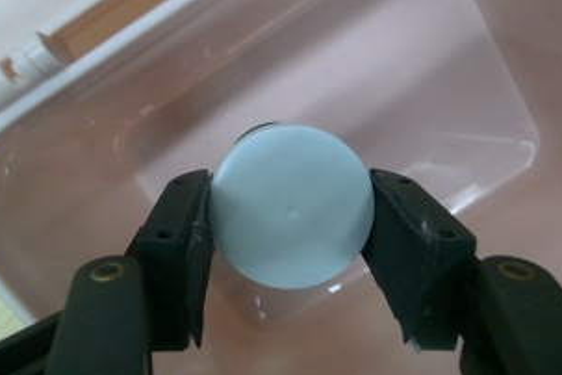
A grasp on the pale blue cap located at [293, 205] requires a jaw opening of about 3.9 cm.
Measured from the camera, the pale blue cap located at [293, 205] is 9.5 cm away.
